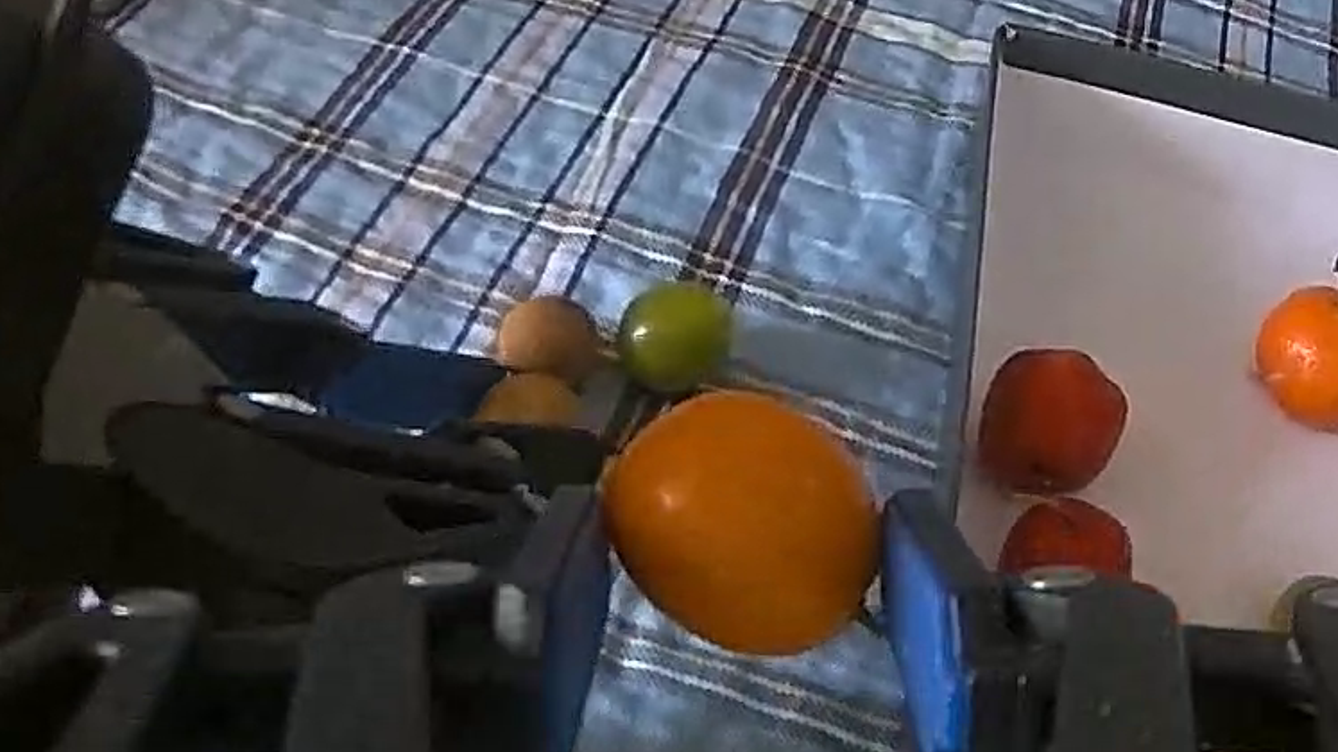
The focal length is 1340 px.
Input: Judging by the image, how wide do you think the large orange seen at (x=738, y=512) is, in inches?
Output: 1.0 in
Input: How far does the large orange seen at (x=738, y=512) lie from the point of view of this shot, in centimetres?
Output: 12.8 cm
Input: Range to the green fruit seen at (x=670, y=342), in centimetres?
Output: 31.2 cm
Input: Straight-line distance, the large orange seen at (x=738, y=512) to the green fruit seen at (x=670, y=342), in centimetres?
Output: 18.4 cm
